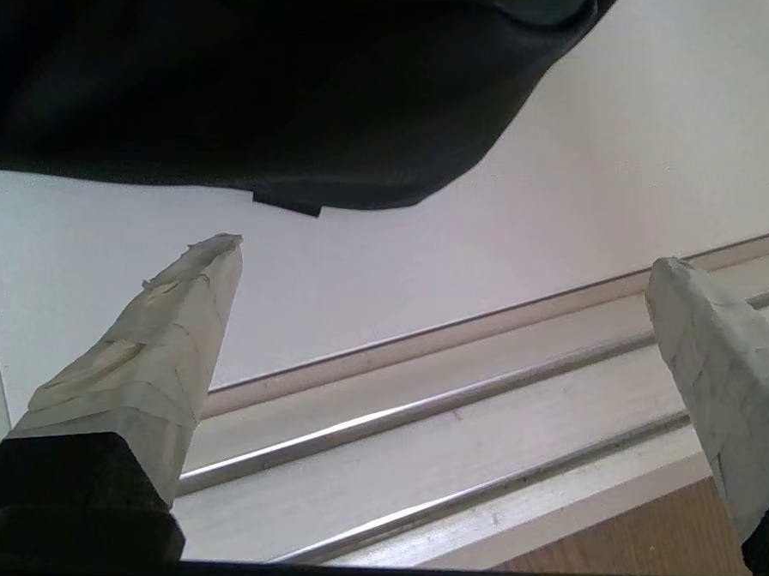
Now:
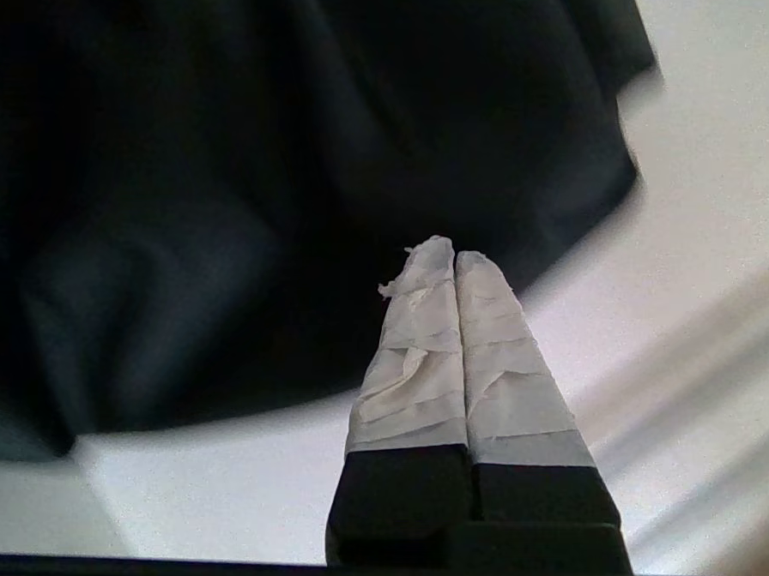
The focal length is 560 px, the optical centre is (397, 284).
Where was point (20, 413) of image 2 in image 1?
out of view
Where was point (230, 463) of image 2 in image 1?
[127, 269]
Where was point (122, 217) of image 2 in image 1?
out of view
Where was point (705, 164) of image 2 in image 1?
[654, 147]
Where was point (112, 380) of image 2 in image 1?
[33, 107]
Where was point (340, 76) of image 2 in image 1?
out of view
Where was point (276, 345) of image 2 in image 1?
[211, 125]
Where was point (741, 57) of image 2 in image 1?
[707, 70]
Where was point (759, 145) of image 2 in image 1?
[705, 148]
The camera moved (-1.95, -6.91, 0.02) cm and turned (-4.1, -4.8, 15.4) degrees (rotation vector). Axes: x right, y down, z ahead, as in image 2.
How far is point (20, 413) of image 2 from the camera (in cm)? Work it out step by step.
In image 1: out of view, so can't triangulate
Depth by eye ≈ 17.3 cm
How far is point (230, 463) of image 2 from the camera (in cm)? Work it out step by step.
In image 1: (127, 269)
Lens distortion: small
Corrected for the turn = (127, 269) rotated by (4.1, 4.8, -15.4) degrees = (182, 294)
Parallax in y = 294 - 463 = -169 px
Pixels from centre = 294 - 284 = 10 px
Depth = (focal length × move down - pixels from centre × move ahead) / parallax = (560 × (-6.91) - 10 × 0.02) / (-169) = (-3869.6 - 0.2) / (-169) = -3869.8 / (-169) = 22.9 cm
